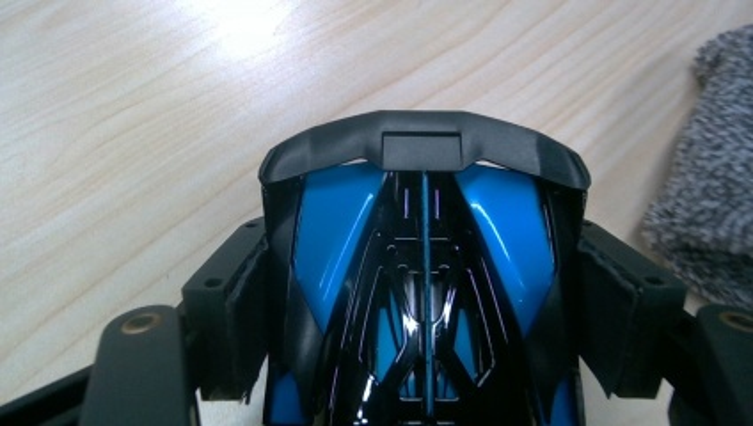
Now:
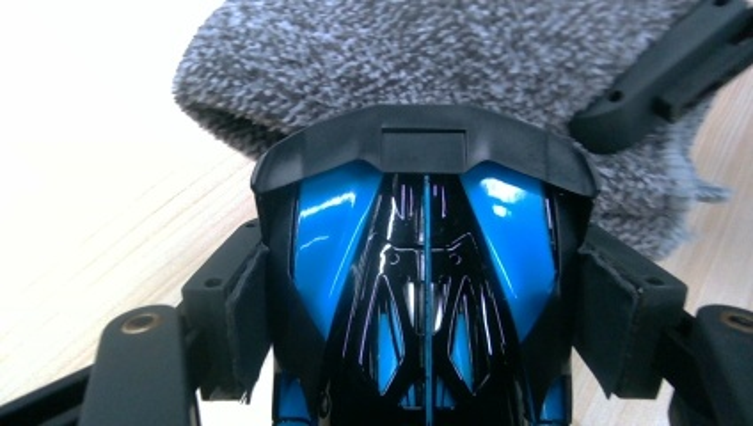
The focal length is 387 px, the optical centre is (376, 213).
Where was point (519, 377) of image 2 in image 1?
moved
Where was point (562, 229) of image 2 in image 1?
moved
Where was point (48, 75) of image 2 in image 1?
out of view
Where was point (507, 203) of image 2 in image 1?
moved
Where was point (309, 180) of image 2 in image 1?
moved
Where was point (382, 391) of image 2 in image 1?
moved
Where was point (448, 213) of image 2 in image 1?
moved
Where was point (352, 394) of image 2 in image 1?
moved
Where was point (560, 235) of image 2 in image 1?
moved
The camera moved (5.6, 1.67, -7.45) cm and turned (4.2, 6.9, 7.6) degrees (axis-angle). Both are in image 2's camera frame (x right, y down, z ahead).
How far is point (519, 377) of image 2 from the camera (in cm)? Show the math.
Match in image 1: it moved, so can't triangulate
Depth ≈ 7.6 cm
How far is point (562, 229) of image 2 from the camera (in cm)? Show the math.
Match in image 1: it moved, so can't triangulate
Depth ≈ 7.5 cm
